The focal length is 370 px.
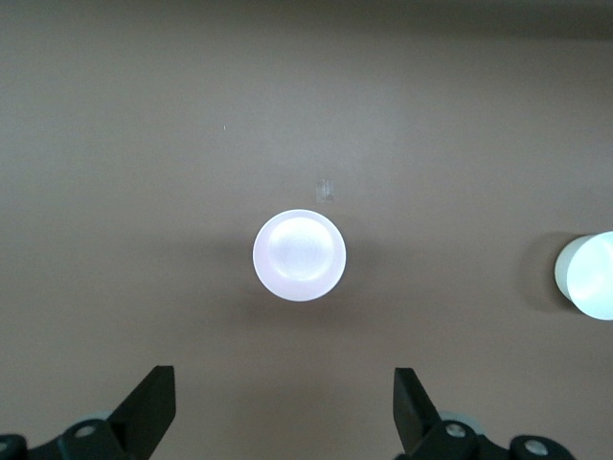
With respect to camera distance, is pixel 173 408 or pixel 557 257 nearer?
pixel 173 408

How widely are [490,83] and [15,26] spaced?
2.085 feet

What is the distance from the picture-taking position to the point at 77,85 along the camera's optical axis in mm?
496

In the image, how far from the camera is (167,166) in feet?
1.67

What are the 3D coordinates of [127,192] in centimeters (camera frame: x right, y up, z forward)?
(-25.2, 5.8, 51.3)

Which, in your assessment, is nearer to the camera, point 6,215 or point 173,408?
point 173,408

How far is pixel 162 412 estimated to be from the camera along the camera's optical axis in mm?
137

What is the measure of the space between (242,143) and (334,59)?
166 mm

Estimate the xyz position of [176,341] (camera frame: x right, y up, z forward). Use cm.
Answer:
(-19.3, -15.6, 53.8)

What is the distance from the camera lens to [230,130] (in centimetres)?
50.5

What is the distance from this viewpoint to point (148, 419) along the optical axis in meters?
0.12

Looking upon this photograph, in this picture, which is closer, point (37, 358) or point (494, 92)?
point (494, 92)

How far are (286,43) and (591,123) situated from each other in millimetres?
429

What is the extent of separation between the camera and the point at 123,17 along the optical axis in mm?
487

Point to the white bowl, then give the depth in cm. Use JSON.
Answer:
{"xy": [588, 275], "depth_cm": 51.6}

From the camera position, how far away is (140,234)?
0.52 m

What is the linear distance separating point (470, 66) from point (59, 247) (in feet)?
2.04

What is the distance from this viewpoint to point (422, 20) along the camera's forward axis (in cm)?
48.9

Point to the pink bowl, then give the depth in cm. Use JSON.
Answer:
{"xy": [298, 256], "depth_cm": 52.5}
